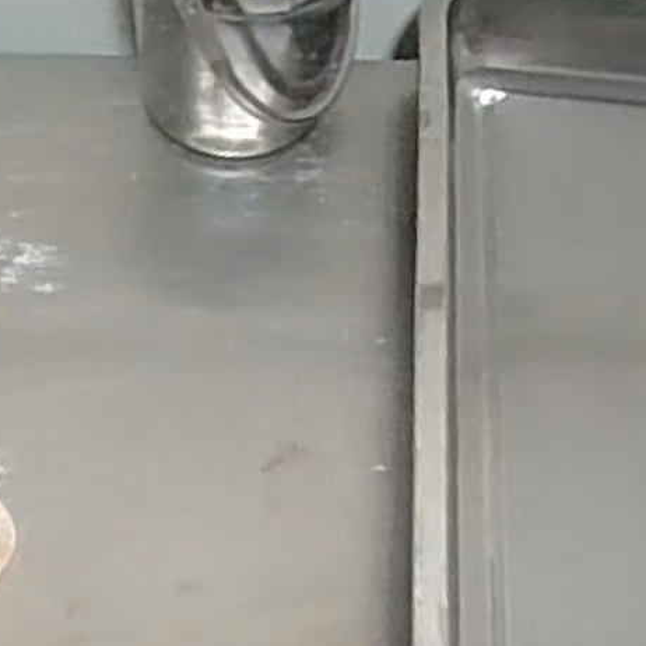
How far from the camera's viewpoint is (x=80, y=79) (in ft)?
2.251

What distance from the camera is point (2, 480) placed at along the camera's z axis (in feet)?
1.765

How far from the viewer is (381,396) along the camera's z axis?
1.945ft

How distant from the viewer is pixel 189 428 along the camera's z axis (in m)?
0.571

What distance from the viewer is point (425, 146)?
62.2 centimetres

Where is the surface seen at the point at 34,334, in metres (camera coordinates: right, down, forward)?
(-0.152, 0.005, 0.583)

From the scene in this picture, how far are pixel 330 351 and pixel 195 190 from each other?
125 mm

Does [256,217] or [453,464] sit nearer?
[453,464]

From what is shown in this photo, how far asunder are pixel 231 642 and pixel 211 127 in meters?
0.304

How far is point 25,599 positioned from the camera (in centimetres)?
50.6

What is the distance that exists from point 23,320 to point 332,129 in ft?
0.734

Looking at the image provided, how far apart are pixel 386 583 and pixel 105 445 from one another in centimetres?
15.6

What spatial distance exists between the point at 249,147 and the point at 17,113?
0.138 meters

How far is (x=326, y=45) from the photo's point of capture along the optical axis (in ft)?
2.049

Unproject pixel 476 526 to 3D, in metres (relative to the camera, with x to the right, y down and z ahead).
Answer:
(0.074, 0.100, 0.557)

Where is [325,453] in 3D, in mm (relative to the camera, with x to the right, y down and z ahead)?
(1, 67, 574)

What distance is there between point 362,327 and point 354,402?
45mm

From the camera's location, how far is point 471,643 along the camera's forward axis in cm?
52.5

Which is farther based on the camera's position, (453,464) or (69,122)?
(69,122)

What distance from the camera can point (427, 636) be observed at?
0.477 m
